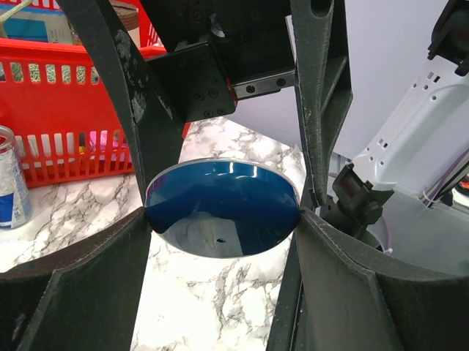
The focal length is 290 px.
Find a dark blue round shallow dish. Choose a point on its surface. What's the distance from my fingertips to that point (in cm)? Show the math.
Where the fingertips would meet: at (224, 215), depth ≈ 14.9 cm
Dark blue round shallow dish: at (220, 197), depth ≈ 11.0 cm
Forward = object depth - fingertip depth = 11.0 - 14.9 = -3.9 cm
Right of the fingertips ≈ 0.0 cm
Down from the fingertips ≈ -1.2 cm
Straight-line distance = √(forward² + right² + down²) = √((-3.9)² + 0.0² + (-1.2)²) = 4.1 cm
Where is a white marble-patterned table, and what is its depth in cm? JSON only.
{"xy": [220, 307], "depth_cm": 38.7}
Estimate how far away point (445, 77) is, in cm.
35.1
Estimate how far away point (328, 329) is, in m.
0.097
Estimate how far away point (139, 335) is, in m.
0.333
